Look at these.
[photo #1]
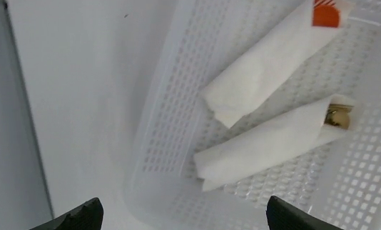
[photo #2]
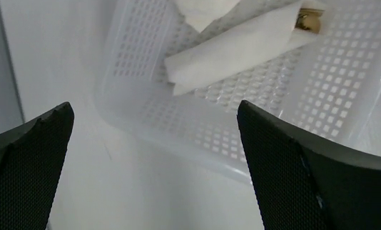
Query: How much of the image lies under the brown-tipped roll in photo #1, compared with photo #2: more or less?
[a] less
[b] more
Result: a
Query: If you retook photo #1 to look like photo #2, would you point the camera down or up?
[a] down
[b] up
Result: a
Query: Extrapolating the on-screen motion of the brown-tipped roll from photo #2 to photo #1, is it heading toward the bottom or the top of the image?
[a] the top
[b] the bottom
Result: b
